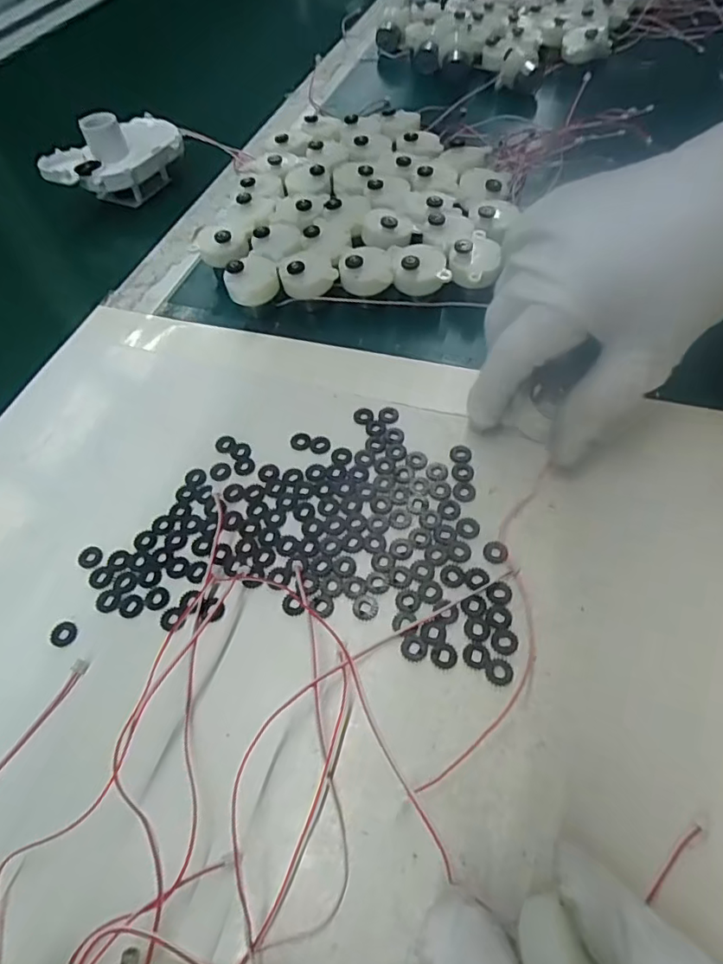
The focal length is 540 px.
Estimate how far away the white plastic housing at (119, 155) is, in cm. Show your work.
Opposite edges: (40, 158), (181, 158)
True span ≈ 11.0 cm
Span in the image = 181 − 40 = 141 px
Distance = focal length × true span ÷ span in the image = 540 × 11.0 ÷ 141 = 42.1 cm
